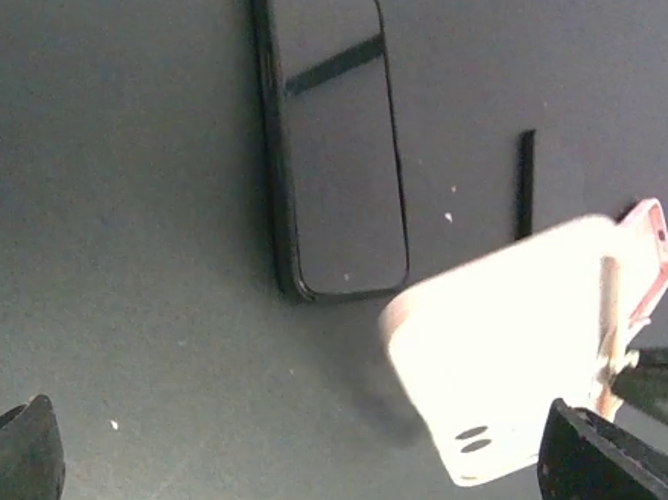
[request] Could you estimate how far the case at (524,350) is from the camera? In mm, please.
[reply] 227 mm.
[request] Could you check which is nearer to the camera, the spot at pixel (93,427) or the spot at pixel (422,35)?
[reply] The spot at pixel (93,427).
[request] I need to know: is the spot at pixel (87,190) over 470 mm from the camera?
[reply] No.
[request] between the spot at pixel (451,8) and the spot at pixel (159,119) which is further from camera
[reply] The spot at pixel (451,8).
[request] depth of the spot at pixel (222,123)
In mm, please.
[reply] 233 mm.
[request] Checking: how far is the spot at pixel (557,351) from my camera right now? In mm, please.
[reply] 228 mm.
